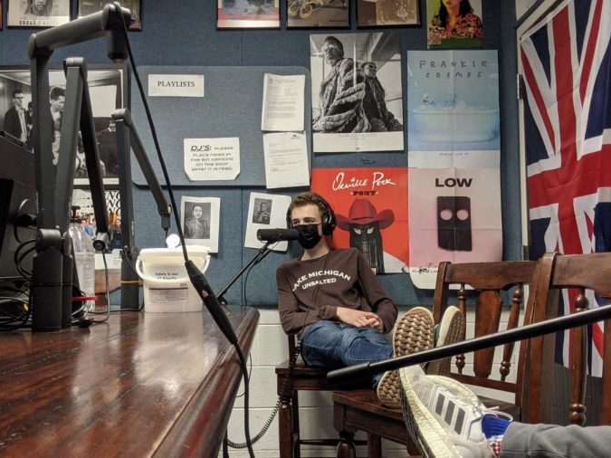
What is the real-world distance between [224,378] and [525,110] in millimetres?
2101

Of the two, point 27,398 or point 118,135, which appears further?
point 118,135

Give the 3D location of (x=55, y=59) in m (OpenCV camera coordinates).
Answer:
(-1.08, -0.74, 2.27)

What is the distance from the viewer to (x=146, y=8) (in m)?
2.31

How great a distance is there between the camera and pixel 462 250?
229 centimetres

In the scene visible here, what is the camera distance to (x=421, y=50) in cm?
234

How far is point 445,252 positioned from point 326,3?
118 cm

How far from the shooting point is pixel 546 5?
2032 millimetres

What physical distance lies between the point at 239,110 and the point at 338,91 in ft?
1.41

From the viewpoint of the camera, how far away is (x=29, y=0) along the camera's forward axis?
2264mm

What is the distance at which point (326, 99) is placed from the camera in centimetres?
231

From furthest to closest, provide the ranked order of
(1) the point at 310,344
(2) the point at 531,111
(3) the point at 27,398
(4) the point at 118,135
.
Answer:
(2) the point at 531,111, (1) the point at 310,344, (4) the point at 118,135, (3) the point at 27,398

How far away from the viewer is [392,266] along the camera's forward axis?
2271 mm

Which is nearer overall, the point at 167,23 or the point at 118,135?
the point at 118,135

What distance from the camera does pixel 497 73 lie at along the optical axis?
2.34 metres

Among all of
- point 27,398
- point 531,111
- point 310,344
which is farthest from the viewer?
point 531,111

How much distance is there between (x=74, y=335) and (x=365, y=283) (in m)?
1.42

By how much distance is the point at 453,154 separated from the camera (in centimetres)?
232

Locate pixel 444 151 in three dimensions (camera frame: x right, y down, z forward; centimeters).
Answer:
(59, -33, 232)

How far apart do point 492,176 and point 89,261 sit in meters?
1.71

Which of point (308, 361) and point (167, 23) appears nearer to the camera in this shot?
point (308, 361)

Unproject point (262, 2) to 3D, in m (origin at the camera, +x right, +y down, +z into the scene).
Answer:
(-0.19, -0.98, 2.32)

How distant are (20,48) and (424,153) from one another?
180 cm
